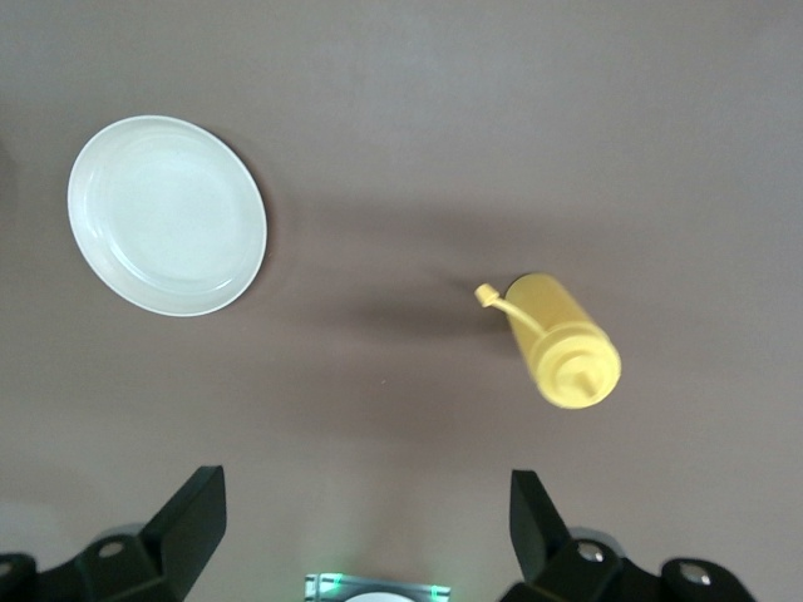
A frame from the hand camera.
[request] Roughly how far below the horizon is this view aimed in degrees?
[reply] 70 deg.
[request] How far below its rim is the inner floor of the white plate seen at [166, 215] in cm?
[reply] 1.7 centimeters.
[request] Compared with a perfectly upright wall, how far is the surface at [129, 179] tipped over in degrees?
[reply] 81 deg.
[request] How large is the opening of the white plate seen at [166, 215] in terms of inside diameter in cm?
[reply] 18.7 centimeters.
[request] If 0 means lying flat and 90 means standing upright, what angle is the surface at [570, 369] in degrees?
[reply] 15 deg.
